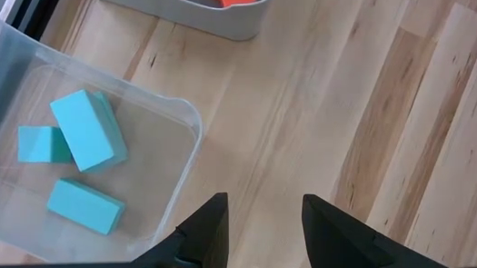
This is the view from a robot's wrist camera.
[request] tool tip to the light blue block located at (83, 204), distance please
Use m. Format: JSON
[reply] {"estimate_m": 0.216}
